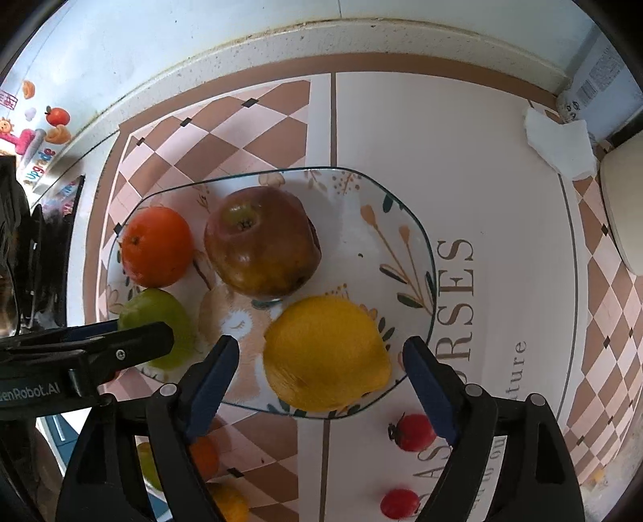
Operator: If the arms must not cross, with one working from the image's left and the other from its right, which object goes to the right arm, the tangerine at (x=157, y=245) or the large lemon at (x=324, y=354)?
Robot: the large lemon
Operator: Scanning the photo from top to bottom, which of the tangerine at (x=157, y=245) or the large lemon at (x=324, y=354) would you reach last?
Robot: the large lemon
Operator: Measuring horizontal pixel position from the image's left edge, is the tangerine at (x=157, y=245) farther from that edge than the large lemon at (x=324, y=354)?
Robot: no
Operator: If a horizontal line swept up the image from its bottom edge, which would it touch first, the large lemon at (x=324, y=354) or the brownish pear-like fruit at (x=260, y=238)?
Robot: the large lemon
